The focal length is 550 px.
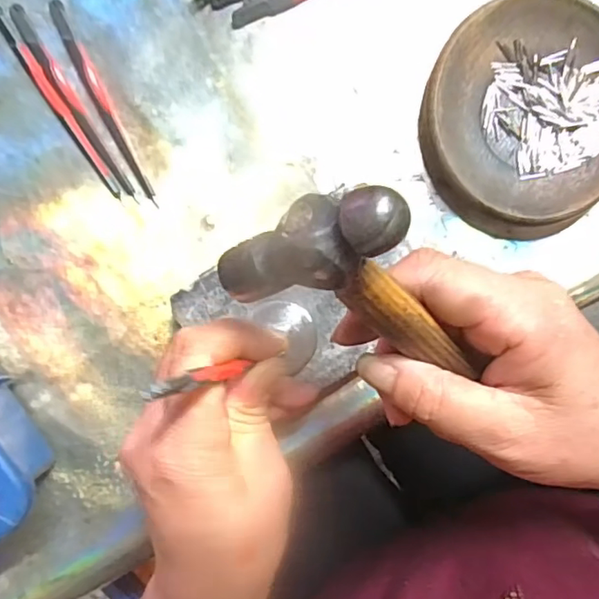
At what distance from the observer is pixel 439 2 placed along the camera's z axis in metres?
0.316

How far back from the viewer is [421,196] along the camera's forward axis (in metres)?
0.312

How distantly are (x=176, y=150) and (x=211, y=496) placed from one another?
0.197m

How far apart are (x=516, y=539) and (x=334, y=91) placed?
0.264 m

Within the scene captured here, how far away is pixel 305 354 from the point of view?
0.835 ft

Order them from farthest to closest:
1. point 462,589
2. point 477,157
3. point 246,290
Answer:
point 477,157
point 462,589
point 246,290

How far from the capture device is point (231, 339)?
0.199 meters

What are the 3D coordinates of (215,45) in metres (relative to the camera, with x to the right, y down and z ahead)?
(-0.041, -0.128, 0.316)

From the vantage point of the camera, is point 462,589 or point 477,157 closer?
point 462,589

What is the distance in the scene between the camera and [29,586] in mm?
312

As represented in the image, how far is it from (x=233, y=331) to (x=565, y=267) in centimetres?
21.2

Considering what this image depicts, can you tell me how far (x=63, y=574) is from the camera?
0.312m

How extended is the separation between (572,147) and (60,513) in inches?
13.94

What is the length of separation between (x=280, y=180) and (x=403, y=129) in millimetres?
72

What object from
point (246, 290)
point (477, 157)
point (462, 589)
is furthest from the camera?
point (477, 157)

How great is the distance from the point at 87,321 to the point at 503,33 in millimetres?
270

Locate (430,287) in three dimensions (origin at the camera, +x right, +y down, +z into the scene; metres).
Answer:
(0.044, -0.002, 0.179)

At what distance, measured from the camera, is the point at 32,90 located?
31.8cm

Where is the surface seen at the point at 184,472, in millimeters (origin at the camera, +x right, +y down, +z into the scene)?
(-39, 61, 186)

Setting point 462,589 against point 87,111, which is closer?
point 462,589

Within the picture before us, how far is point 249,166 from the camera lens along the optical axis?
31.5 cm

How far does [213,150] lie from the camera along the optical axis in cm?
31.7

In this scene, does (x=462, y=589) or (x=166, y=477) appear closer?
(x=166, y=477)
